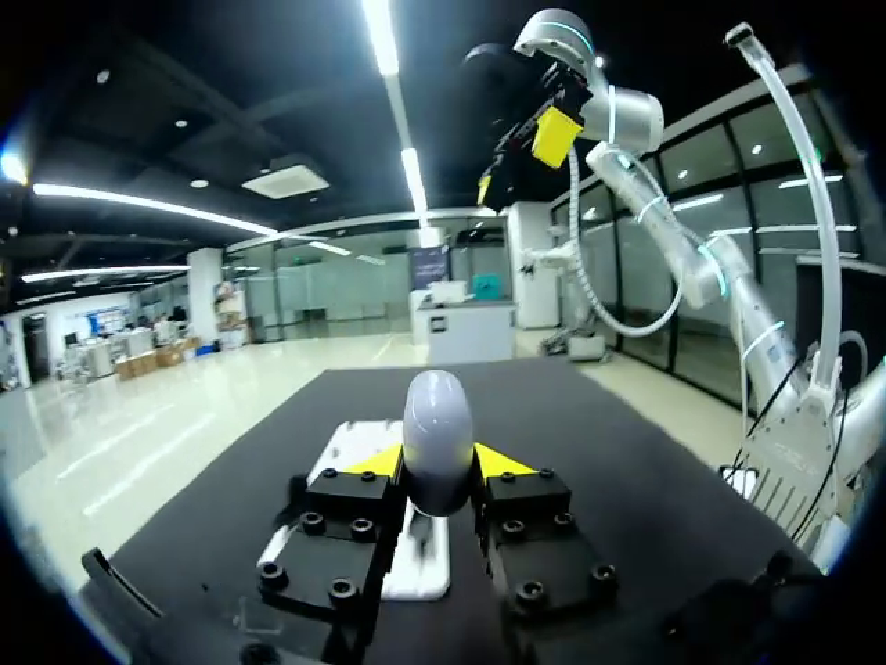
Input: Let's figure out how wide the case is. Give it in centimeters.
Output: 2.6 cm.
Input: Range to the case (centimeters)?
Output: 9.9 cm.
